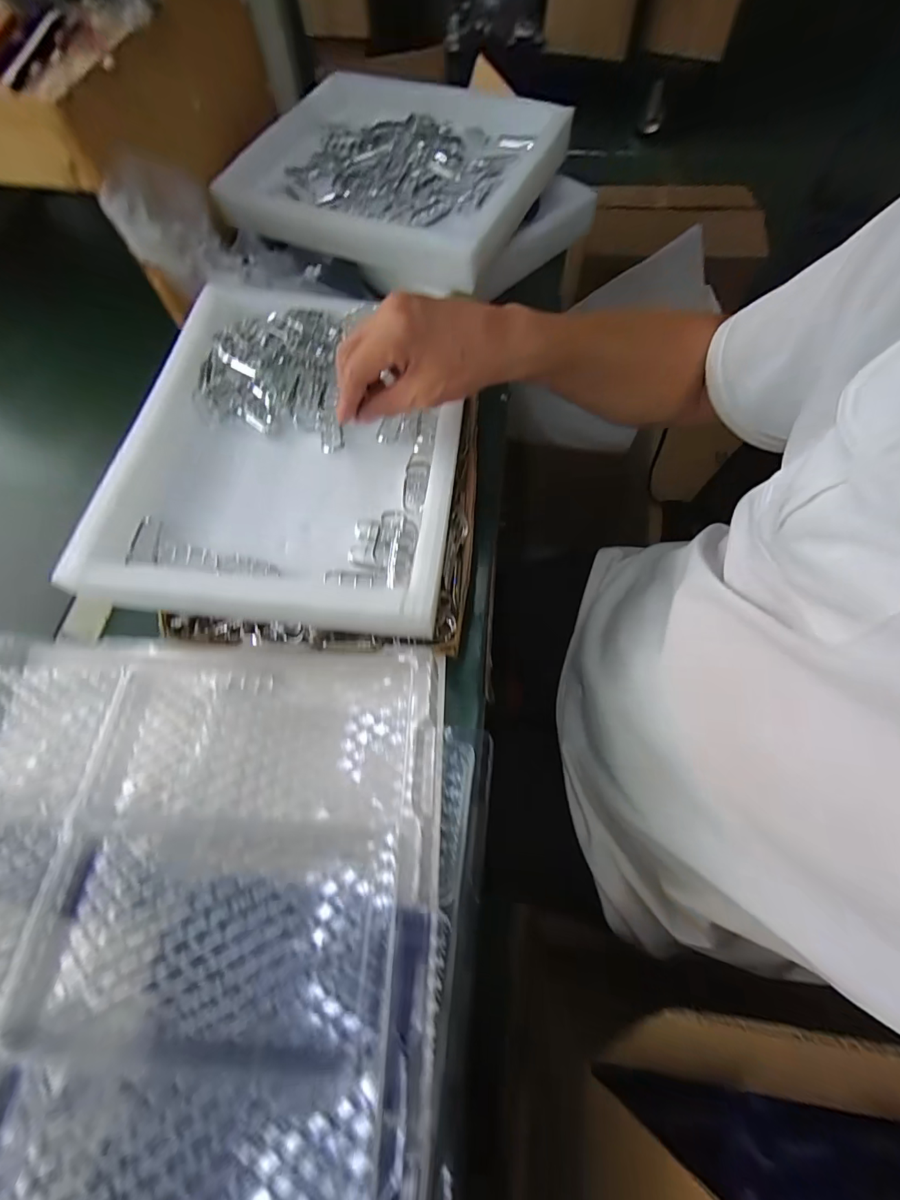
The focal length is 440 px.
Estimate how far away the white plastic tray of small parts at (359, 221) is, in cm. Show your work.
Edge pixels: (225, 169), (524, 216)
Real size ≈ 37.7 cm
Apparent size = √((524 − 225)² + (216 − 169)²) = 303 px
Depth = focal length × real size ÷ apparent size = 440 × 37.7 ÷ 303 = 54.7 cm
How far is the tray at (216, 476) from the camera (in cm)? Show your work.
Edge pixels: (66, 546), (441, 595)
Real size ≈ 34.0 cm
Apparent size = √((441 − 66)² + (595 − 546)²) = 378 px
Depth = focal length × real size ÷ apparent size = 440 × 34.0 ÷ 378 = 39.6 cm
